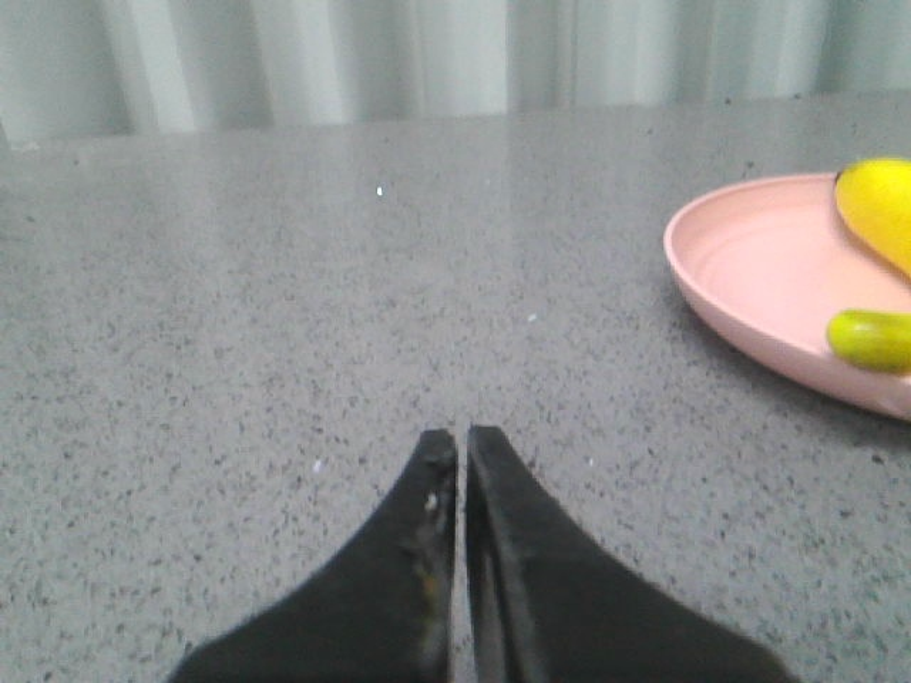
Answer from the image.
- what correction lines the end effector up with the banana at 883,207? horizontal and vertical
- 0.196 m to the right / 0.005 m up
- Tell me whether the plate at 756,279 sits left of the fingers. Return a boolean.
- False
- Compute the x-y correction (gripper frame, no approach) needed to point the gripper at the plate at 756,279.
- 0.140 m to the right / 0.027 m down
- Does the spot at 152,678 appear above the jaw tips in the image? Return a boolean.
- False
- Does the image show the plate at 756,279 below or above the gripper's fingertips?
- Above
